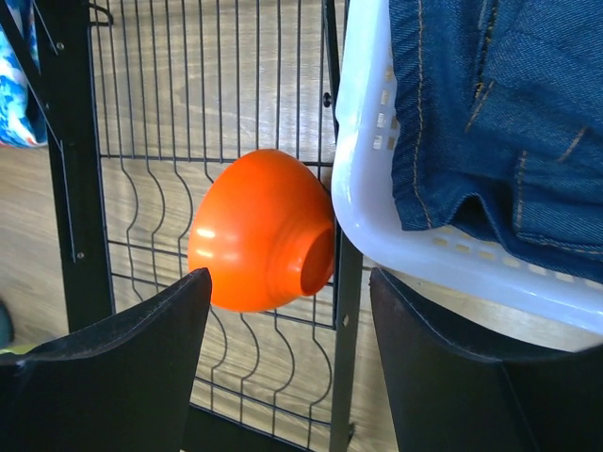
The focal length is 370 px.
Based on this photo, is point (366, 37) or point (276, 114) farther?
point (276, 114)

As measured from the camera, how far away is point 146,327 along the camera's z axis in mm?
88

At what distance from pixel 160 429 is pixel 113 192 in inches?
14.60

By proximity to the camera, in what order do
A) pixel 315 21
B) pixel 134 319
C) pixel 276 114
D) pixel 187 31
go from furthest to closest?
pixel 187 31
pixel 276 114
pixel 315 21
pixel 134 319

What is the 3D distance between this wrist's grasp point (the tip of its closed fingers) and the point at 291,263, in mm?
62

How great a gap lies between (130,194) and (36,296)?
27.5 centimetres

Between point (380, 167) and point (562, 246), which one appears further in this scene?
point (380, 167)

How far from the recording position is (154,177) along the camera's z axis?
353 mm

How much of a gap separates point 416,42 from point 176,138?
25.7cm

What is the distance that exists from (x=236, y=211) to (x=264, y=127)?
12.4cm

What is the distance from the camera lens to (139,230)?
40.1 cm

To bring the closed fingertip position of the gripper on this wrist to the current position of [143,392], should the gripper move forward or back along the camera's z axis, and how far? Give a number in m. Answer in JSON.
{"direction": "back", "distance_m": 0.063}

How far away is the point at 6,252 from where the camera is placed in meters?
0.54

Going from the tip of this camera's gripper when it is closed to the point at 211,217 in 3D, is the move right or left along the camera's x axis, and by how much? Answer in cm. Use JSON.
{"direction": "left", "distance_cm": 4.6}

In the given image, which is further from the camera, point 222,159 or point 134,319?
point 222,159

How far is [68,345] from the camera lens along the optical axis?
0.07m

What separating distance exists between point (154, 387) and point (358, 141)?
129 millimetres

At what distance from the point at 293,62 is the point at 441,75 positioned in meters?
0.15

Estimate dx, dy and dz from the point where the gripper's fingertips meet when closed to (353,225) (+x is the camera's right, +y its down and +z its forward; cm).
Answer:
(3.0, -2.1, 2.7)

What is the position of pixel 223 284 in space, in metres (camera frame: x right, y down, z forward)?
(-0.046, 0.033, 0.212)

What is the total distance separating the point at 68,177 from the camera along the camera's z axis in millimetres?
357

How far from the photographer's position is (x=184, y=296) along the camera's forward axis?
114 millimetres

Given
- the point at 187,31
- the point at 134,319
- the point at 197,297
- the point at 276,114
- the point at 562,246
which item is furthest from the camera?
the point at 187,31

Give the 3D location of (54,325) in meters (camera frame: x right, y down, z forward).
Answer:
(-0.357, 0.139, 0.523)

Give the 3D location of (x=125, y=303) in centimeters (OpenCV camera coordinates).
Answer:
(-21.2, 9.0, 43.7)

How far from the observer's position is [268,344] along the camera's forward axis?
1.148 feet

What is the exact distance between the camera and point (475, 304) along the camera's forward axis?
0.26m
